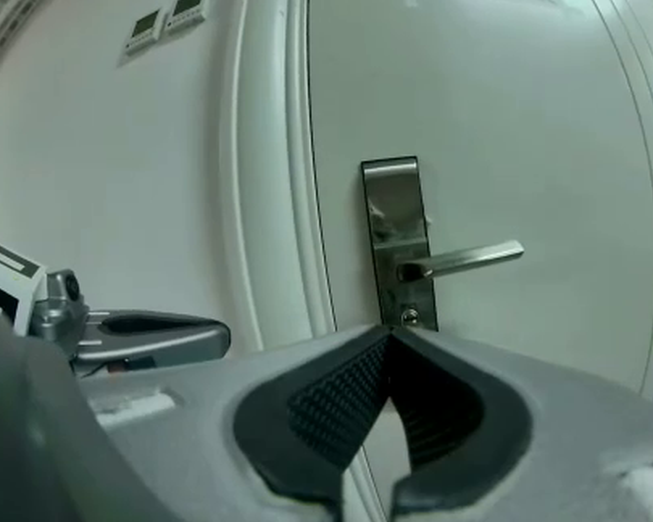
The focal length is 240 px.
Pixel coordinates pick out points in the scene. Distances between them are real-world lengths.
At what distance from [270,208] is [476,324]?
29.7 cm

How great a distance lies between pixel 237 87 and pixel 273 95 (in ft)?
0.18

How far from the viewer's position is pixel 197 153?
31.3 cm

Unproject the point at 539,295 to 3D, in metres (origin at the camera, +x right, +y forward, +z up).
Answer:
(0.275, 0.253, -0.062)

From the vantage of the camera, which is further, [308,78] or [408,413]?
[308,78]

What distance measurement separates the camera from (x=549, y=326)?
25.7 centimetres

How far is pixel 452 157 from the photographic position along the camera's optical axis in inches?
9.75

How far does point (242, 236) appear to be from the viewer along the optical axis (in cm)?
30.9

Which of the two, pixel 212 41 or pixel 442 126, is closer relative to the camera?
pixel 442 126

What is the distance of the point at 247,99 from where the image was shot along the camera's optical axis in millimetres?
277

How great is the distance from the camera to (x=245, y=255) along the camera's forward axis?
0.31 metres

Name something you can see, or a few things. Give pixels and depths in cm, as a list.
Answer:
- plate (395, 224): 27.0 cm

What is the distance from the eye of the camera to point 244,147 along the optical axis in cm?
28.8

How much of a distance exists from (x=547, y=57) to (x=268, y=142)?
0.43m

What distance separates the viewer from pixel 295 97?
273 millimetres

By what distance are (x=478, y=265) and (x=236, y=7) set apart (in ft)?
1.66

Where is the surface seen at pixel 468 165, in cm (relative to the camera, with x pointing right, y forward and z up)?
(16.9, 24.5, 11.2)

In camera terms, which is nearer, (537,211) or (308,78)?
(537,211)
